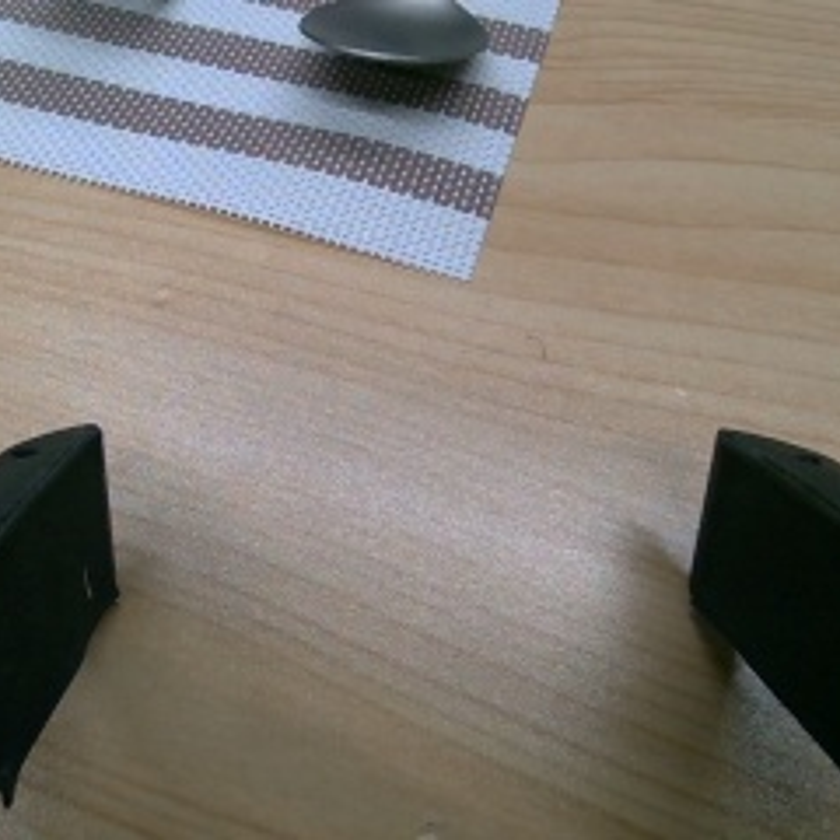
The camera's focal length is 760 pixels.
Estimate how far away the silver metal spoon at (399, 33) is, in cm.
15.4
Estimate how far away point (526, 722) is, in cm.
9.4
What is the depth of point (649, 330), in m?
0.123
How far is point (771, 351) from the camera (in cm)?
12.1
